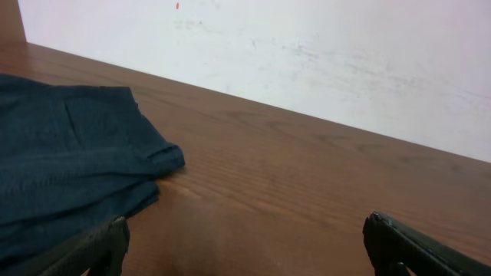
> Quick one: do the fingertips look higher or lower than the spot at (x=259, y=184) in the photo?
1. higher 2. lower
2
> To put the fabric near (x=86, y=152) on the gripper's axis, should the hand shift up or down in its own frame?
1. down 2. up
1
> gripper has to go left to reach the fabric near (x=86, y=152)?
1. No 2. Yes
2
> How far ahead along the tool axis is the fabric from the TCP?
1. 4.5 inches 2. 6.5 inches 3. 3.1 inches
2
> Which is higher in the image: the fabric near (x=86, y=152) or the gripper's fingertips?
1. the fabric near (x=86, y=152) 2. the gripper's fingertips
1
